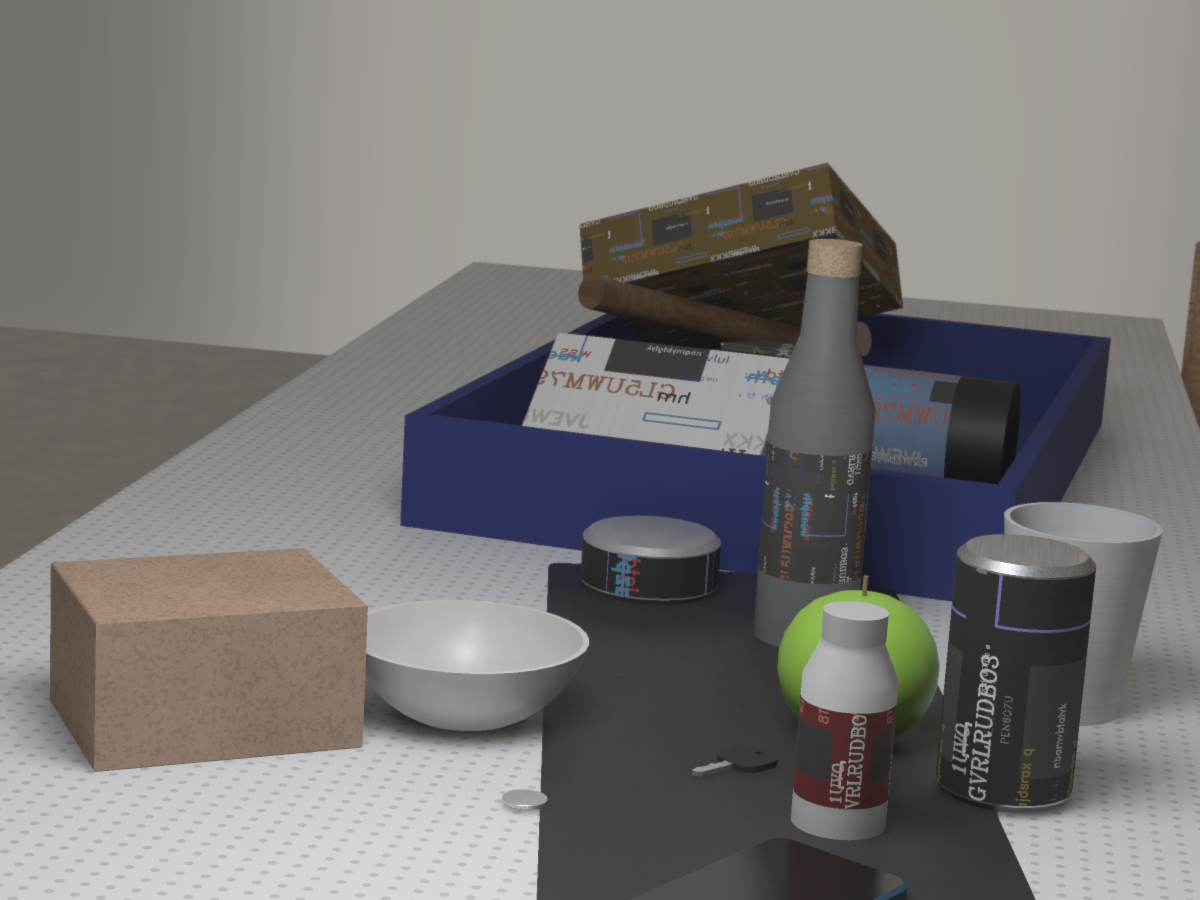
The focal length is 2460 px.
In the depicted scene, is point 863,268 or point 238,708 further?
point 863,268

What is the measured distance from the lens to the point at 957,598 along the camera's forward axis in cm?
117.2

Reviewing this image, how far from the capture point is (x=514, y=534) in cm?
160.5

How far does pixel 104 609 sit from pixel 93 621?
0.055ft

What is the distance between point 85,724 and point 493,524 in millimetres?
476

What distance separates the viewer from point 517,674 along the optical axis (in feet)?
3.952

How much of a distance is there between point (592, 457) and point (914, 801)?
45.8cm

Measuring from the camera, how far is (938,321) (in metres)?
2.093

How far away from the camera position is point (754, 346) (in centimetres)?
188.4

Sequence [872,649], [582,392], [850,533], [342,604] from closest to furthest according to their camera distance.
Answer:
[872,649] < [342,604] < [850,533] < [582,392]

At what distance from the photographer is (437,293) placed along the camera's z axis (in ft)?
8.314

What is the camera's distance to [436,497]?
161.6 centimetres

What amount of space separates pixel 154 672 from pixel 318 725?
88mm

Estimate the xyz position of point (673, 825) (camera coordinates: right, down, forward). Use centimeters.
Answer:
(3.4, 17.3, 113.2)

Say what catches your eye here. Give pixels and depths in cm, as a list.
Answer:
- bottle (846, 726): 111.4 cm
- box (206, 657): 116.9 cm

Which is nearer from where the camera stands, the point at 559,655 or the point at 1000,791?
the point at 1000,791

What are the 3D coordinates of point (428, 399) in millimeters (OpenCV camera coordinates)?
(-141, -42, 2023)

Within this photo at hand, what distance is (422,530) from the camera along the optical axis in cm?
162.0
